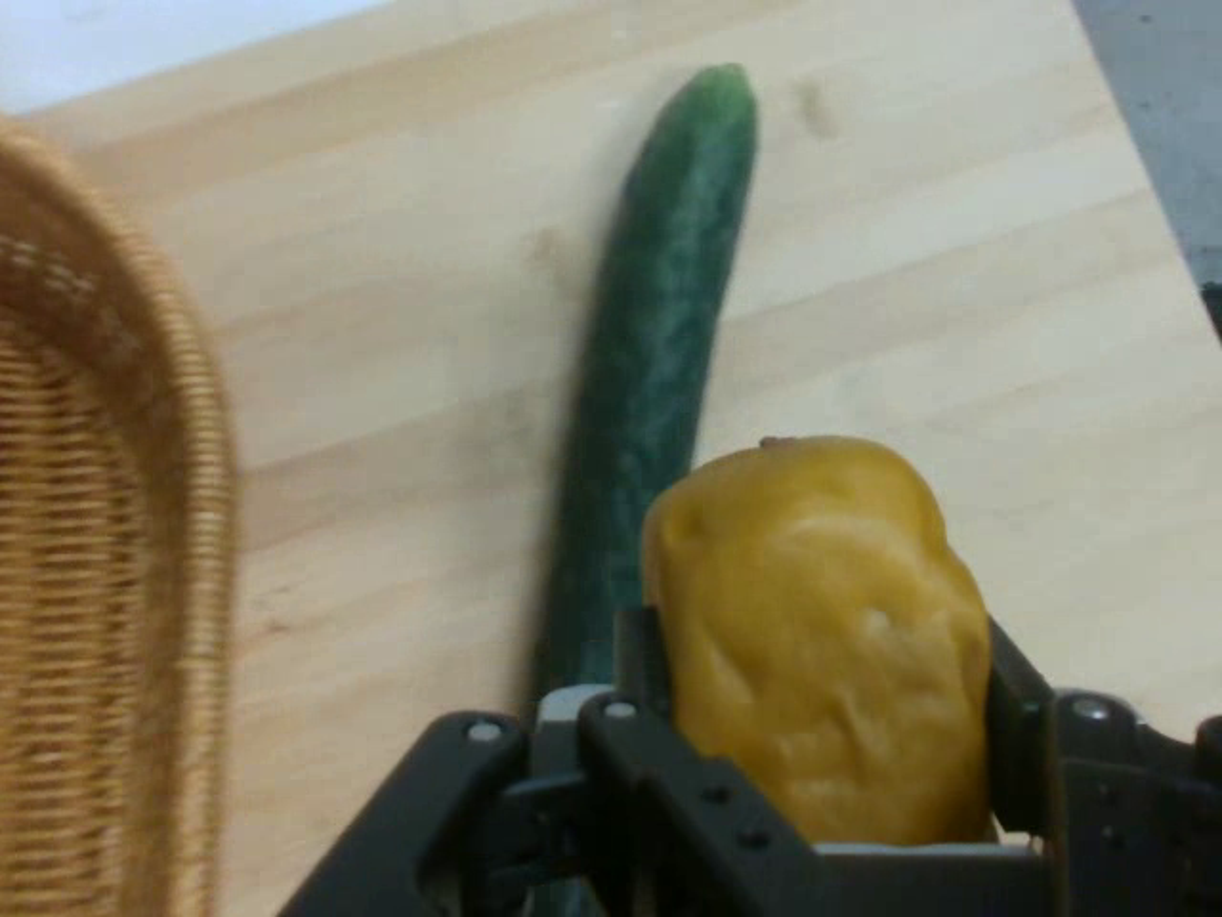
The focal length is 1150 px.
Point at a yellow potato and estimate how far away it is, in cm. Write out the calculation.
Location: (821, 631)
Edges: (665, 641), (990, 641)
Apparent size = 990 − 665 = 325 px
Actual size ≈ 4.2 cm
Distance from the camera = focal length × actual size / apparent size = 1150 × 4.2 / 325 = 14.9 cm
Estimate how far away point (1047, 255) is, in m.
0.367
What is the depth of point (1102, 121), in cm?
37.5
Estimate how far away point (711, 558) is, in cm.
15.4
